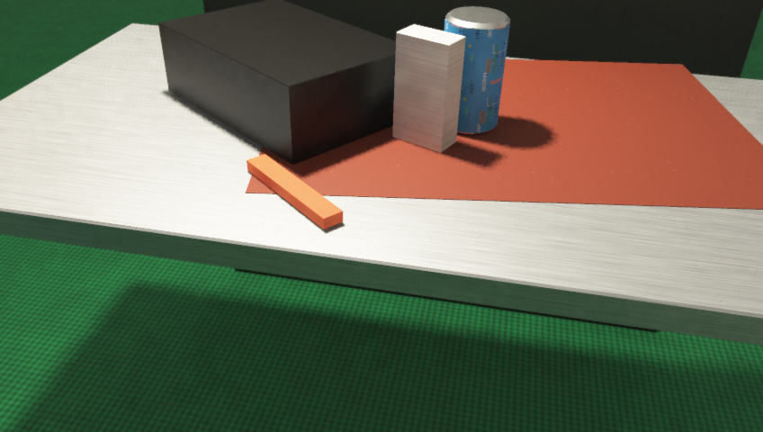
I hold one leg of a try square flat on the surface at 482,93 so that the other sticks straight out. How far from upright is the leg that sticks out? 90 degrees
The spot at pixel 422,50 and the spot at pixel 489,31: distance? 0.07 meters
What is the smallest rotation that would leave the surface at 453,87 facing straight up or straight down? 90 degrees
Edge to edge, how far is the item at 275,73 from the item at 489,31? 0.03 meters
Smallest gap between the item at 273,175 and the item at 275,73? 0.02 meters
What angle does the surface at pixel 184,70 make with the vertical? 0 degrees
